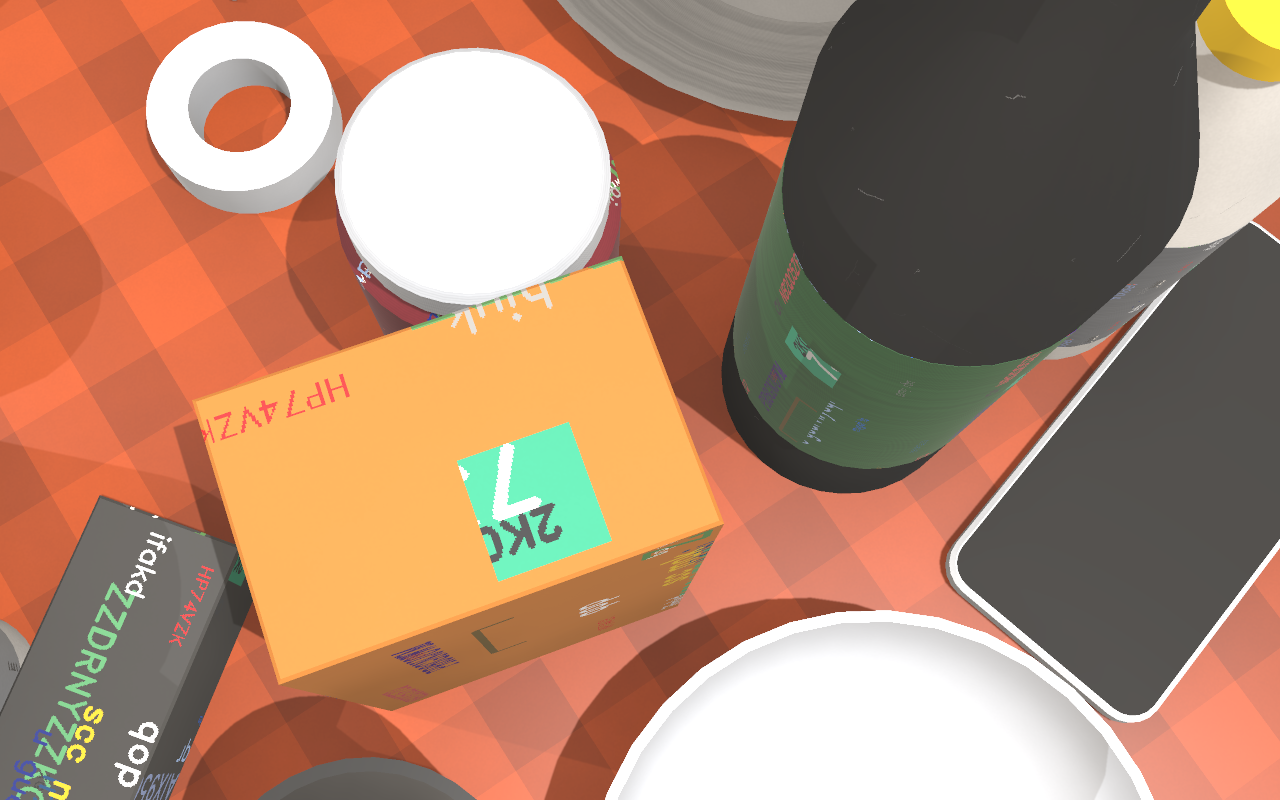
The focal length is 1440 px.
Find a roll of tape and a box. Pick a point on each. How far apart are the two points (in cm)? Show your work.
Roll of tape: at (226, 71), depth ≈ 46.1 cm
Box: at (462, 492), depth ≈ 28.2 cm
Difference in the image plane ≈ 15.7 cm
Depth difference = 46.1 − 28.2 = 17.9 cm
Total distance = √(difference in the image plane² + depth difference²) = √(15.7² + 17.9²) = 23.8 cm
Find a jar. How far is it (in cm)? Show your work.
Pixel: (471, 185)
Opposite edges: (337, 218), (601, 129)
Apparent size = √((601 − 337)² + (218 − 129)²) = 279 px
Real size ≈ 6.4 cm
Distance = focal length × real size / apparent size = 1440 × 6.4 / 279 = 33.0 cm
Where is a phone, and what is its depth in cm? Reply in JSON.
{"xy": [1145, 493], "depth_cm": 44.2}
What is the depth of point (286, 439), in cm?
28.3
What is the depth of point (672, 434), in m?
0.286
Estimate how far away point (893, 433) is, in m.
0.365
